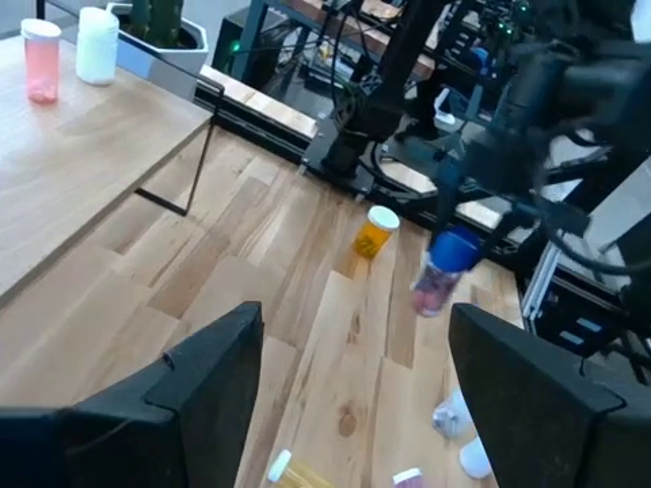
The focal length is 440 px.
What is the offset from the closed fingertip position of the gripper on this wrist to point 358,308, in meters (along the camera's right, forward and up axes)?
(0.032, 0.455, -0.063)

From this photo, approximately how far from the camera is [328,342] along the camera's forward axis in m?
0.508

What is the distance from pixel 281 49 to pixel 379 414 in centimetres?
228.0

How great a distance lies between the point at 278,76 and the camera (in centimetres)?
264.3

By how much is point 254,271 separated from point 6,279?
30.0 cm

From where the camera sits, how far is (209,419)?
68 mm

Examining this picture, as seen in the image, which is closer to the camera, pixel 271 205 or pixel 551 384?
pixel 551 384

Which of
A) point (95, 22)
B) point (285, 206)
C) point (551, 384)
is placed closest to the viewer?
point (551, 384)

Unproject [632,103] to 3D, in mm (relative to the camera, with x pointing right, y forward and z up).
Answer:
(248, 352, 113)

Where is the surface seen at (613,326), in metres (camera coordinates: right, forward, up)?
(0.521, 0.786, -0.149)

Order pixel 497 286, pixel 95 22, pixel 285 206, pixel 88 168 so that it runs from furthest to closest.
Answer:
pixel 497 286, pixel 285 206, pixel 95 22, pixel 88 168

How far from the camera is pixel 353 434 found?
0.438 meters

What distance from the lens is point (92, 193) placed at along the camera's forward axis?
32.7 centimetres

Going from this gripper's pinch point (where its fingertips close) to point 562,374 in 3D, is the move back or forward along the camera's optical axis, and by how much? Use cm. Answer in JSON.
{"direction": "back", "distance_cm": 4.0}

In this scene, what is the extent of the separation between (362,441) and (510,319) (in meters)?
0.356

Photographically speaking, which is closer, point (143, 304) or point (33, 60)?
point (33, 60)

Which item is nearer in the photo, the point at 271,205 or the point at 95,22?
the point at 95,22

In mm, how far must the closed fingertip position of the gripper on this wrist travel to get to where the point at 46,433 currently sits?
82

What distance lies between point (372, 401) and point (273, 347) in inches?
4.80

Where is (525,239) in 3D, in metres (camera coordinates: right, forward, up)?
(0.341, 0.748, 0.008)

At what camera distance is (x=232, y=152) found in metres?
0.701

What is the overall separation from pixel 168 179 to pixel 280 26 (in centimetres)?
172.8

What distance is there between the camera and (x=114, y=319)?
16.69 inches

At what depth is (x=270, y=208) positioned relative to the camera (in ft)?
2.099

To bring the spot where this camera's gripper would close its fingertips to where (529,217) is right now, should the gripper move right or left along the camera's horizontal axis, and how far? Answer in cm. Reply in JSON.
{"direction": "right", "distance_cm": 18.2}

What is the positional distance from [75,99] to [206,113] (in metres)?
0.124

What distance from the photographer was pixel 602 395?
6.3cm
